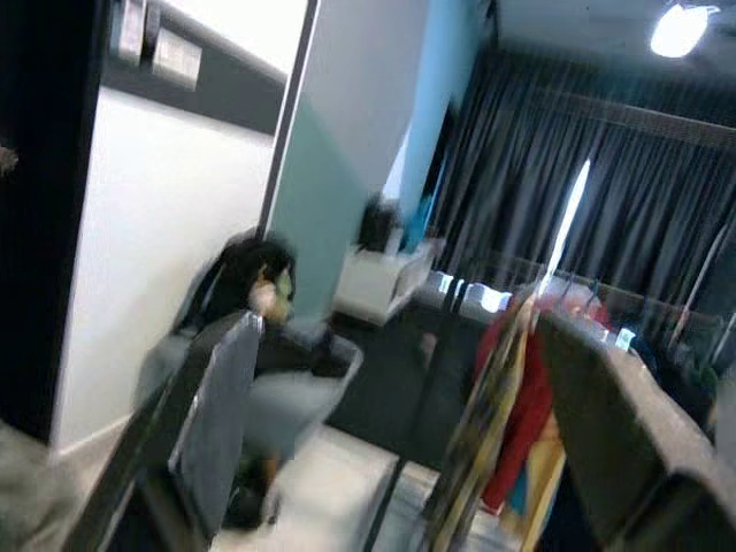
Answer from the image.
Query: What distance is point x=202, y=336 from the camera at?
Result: approximately 3.6 inches
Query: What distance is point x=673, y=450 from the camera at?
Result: approximately 2.6 inches
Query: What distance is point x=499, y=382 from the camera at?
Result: approximately 42.8 inches
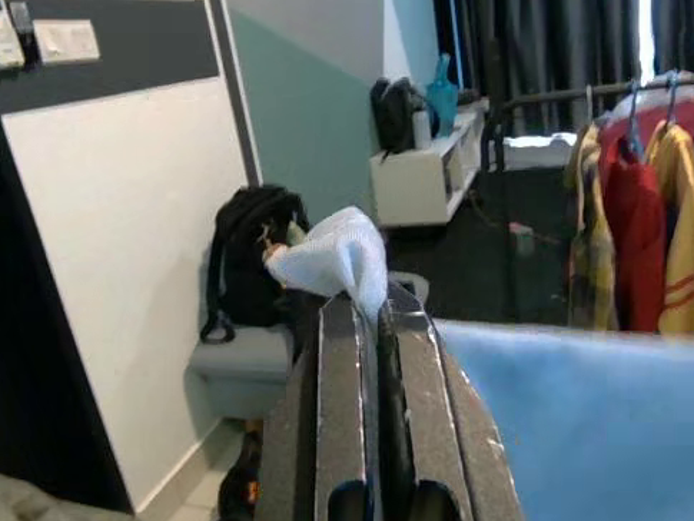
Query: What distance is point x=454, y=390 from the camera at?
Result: approximately 3.2 inches
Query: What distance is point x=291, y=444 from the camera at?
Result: approximately 3.0 inches
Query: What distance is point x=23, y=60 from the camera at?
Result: approximately 42.0 inches
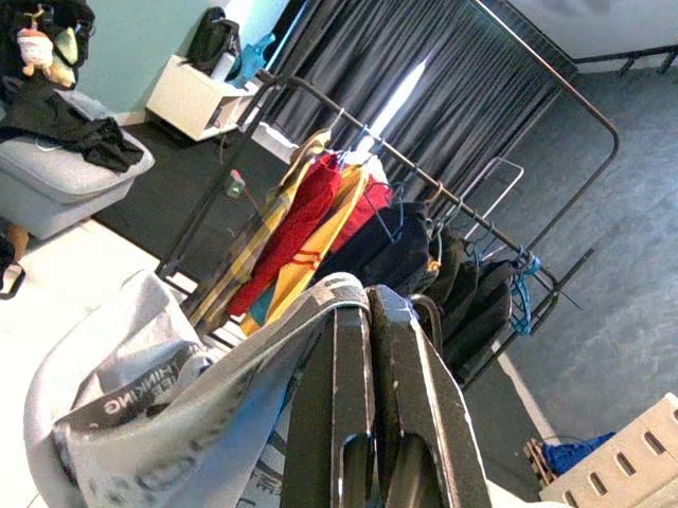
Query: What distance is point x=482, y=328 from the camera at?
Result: approximately 44.5 inches
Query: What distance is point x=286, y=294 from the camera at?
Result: approximately 45.5 inches
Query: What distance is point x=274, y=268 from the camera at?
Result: approximately 45.5 inches
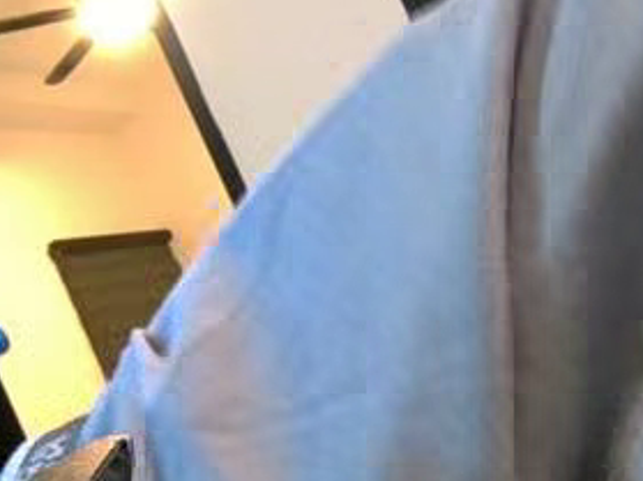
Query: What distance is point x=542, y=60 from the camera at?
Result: approximately 3.7 inches
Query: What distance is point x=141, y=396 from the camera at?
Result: approximately 4.8 inches
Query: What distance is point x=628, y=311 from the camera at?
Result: approximately 3.5 inches
